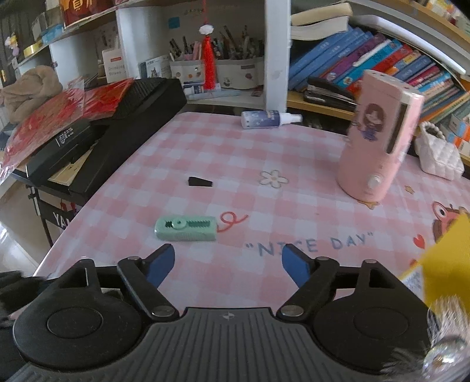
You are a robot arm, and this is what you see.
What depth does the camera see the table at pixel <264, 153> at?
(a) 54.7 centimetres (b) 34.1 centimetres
b
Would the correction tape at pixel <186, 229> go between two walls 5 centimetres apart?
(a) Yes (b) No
a
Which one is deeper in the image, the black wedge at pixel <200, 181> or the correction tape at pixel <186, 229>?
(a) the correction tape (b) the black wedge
b
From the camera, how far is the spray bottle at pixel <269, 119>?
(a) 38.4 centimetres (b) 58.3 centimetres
a
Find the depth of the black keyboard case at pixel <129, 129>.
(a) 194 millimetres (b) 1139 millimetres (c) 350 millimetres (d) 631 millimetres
c
